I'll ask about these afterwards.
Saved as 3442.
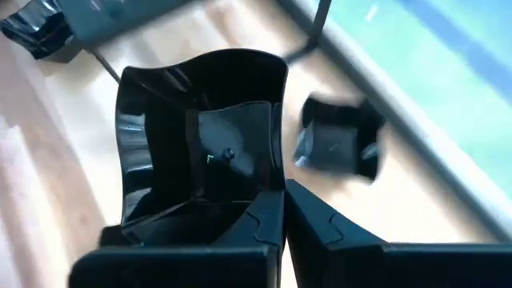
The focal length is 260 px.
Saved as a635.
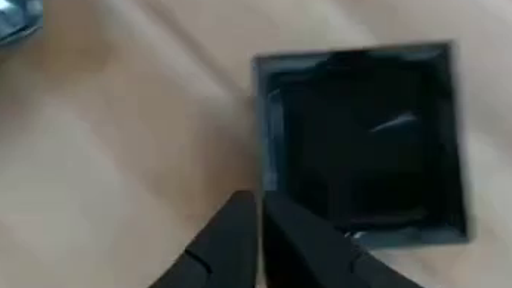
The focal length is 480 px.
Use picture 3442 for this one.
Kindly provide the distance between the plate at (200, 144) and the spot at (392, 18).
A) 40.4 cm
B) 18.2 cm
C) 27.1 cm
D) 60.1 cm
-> A)
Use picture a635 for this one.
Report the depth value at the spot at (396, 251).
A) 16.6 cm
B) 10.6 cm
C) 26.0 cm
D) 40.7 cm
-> A)
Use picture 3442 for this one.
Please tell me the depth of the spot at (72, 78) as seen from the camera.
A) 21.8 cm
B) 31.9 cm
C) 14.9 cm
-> B)
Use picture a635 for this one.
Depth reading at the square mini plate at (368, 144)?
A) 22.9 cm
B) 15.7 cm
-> B)
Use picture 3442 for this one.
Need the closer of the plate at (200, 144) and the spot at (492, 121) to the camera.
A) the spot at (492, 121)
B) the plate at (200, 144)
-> B)
